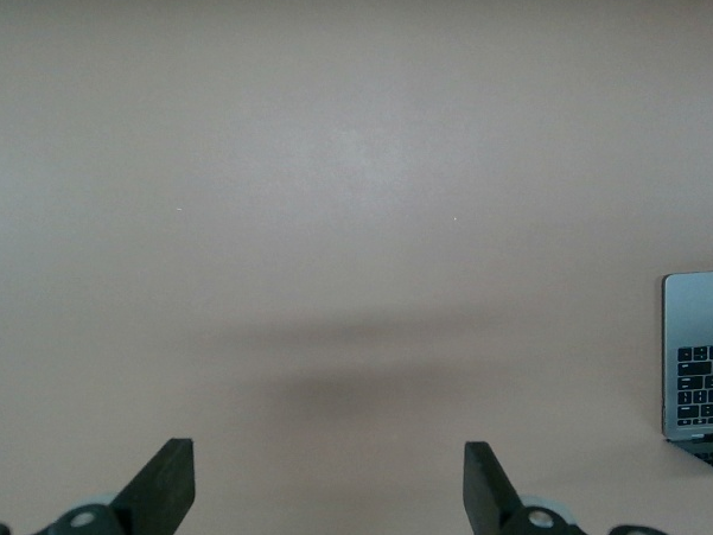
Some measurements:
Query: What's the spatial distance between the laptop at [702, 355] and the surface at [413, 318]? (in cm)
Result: Somewhere around 36.1 centimetres.
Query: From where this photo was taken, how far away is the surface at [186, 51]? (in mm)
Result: It's about 534 millimetres away.
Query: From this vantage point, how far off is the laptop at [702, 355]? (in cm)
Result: About 55.7 centimetres from the camera.
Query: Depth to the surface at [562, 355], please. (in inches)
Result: 22.1 inches from the camera.
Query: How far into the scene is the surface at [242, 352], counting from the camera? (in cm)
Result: 56.4 centimetres or so.
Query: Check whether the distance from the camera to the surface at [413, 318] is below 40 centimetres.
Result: no
